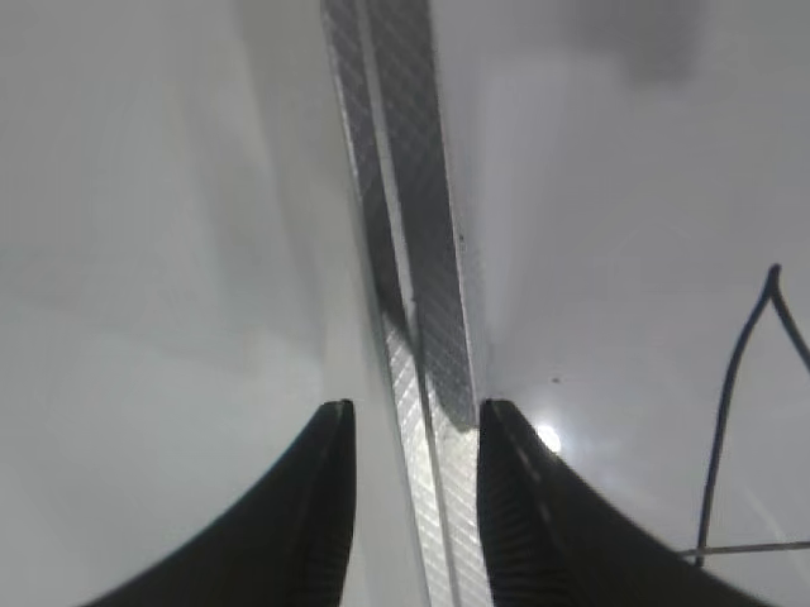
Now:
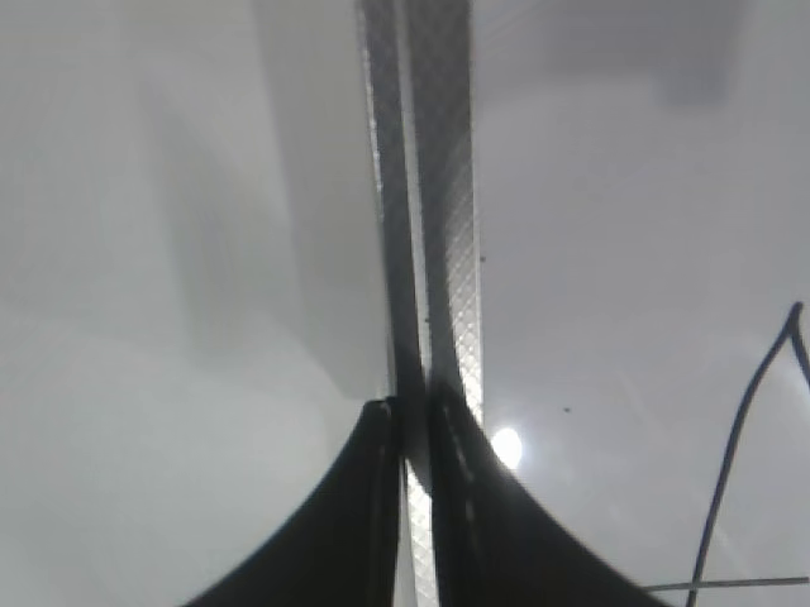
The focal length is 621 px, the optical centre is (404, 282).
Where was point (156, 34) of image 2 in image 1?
[188, 43]
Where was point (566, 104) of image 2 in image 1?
[579, 94]
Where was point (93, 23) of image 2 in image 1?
[130, 35]
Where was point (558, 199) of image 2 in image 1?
[575, 187]
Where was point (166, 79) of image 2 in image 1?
[198, 84]
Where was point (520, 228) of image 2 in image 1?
[538, 216]
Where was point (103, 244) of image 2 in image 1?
[144, 242]
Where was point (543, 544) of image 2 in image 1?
on the gripper
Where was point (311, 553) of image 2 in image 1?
on the gripper
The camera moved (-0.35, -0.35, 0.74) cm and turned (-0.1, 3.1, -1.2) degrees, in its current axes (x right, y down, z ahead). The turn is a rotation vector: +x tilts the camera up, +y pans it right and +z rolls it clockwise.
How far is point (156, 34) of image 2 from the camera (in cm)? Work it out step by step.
In image 1: (188, 43)
Lens distortion: small
Corrected for the turn = (188, 43) rotated by (0.1, -3.1, 1.2) degrees = (155, 32)
Parallax in y = 32 - 34 = -2 px, too small to triangulate
Depth by eye ≈ 15.0 cm
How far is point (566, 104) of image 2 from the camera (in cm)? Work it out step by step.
In image 1: (579, 94)
Lens distortion: small
Corrected for the turn = (579, 94) rotated by (0.1, -3.1, 1.2) degrees = (547, 99)
Parallax in x = 547 - 566 = -19 px
Pixels from centre = 547 - 404 = 143 px
Depth = (focal length × move right - pixels from centre × move ahead) / parallax = (621 × (-0.35) - 143 × 0.74) / (-19) = (-217.35 - 105.82) / (-19) = -323.17 / (-19) = 17.0 cm
